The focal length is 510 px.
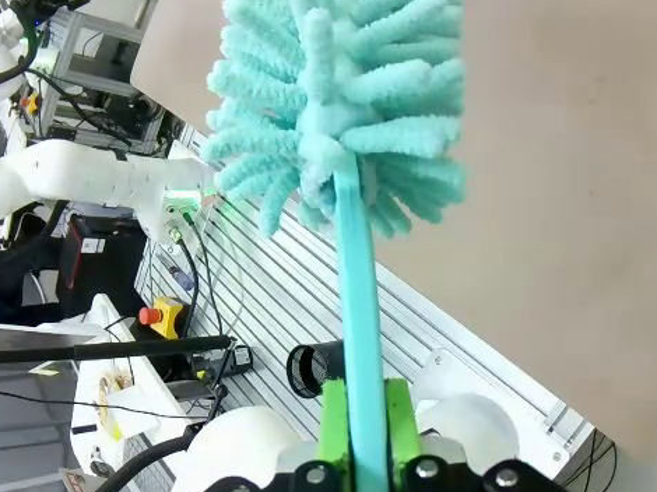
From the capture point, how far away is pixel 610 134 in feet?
1.358

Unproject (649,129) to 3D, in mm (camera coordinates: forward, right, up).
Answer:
(387, 292, 112)

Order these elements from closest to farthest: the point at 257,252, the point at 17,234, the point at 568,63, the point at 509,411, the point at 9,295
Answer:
the point at 568,63 → the point at 509,411 → the point at 257,252 → the point at 17,234 → the point at 9,295

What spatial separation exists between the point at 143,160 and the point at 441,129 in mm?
970

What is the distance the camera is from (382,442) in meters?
0.122

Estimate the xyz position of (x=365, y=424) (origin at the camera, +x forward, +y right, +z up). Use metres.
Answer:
(0.124, 0.009, -0.046)

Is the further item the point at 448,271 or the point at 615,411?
the point at 448,271

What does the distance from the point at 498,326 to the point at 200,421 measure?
0.679 meters

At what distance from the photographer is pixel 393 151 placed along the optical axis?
0.144m

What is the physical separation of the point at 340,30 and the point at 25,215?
2707 millimetres

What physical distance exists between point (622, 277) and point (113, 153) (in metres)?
0.918

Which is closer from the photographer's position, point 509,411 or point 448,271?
point 448,271

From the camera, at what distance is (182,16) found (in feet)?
3.090

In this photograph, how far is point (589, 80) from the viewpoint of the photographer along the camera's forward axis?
1.400ft

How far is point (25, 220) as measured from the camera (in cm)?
233.1

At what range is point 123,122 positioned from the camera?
7.968 feet

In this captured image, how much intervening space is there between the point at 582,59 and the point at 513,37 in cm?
8.2

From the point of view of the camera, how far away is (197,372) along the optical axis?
3.336 ft

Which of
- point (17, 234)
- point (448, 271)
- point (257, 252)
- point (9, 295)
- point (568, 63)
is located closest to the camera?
point (568, 63)

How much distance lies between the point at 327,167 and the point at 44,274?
329.0 centimetres

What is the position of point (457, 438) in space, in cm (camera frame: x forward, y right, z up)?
(54.7, 15.2, -22.5)

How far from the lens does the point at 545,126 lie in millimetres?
459

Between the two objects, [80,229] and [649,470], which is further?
[80,229]
